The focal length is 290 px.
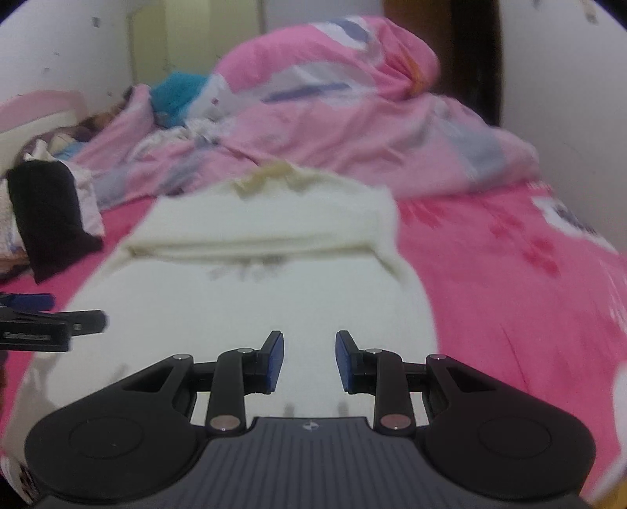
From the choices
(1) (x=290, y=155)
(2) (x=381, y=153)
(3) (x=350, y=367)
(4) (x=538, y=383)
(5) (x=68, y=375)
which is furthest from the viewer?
(1) (x=290, y=155)

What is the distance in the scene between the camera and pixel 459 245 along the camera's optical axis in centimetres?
38.4

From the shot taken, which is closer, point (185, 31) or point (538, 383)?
point (538, 383)

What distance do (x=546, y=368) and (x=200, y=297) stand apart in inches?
14.49

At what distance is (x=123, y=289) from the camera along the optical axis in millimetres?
336

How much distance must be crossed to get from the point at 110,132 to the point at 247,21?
4.901 ft

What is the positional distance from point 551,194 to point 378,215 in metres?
0.539

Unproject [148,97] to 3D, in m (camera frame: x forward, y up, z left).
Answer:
(0.880, 0.674, 0.632)

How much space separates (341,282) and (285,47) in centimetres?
77.4

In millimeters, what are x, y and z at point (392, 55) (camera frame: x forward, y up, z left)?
(688, 642, -245)

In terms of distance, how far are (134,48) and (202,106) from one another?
1.721m

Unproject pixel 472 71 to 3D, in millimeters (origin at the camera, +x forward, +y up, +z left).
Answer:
(1599, 1500, -1223)

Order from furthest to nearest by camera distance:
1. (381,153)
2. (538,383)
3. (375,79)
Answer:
(375,79)
(381,153)
(538,383)

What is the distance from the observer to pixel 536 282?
0.983 feet

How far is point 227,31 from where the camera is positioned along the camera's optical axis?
1539 mm

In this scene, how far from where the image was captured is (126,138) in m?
0.826

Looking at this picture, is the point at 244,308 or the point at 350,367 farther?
the point at 244,308

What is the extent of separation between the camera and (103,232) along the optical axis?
53.2 centimetres

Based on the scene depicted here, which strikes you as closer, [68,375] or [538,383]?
[538,383]

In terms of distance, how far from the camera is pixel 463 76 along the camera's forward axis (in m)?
1.745

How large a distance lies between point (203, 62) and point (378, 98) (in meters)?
1.811

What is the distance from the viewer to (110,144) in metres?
0.785

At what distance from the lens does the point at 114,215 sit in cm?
60.4
